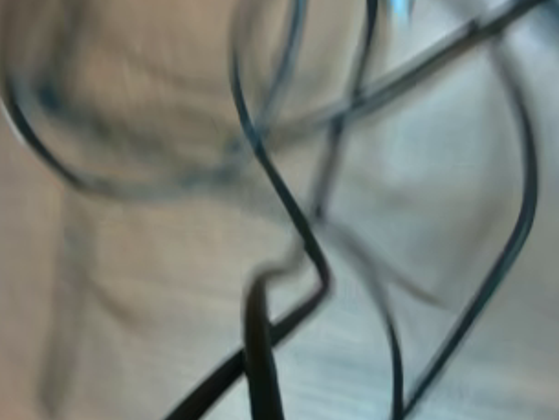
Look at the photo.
1. I need to know: is the spot at <508, 143> nearer the camera than the spot at <228, 228> is?
Yes
2. How far apart, point to point, are the spot at <407, 59> and the spot at <200, 52>?
3.9 in
3. distance the spot at <506, 320> and the spot at <228, 228>
5.5 in
4. I'd like the distance from the camera to the spot at <200, 52>.
11.6 in
5. How far is the spot at <508, 143> from the spot at <316, 26>?
3.9 in
6. How far does the camera sit from the spot at <407, 59>?
10.3 in
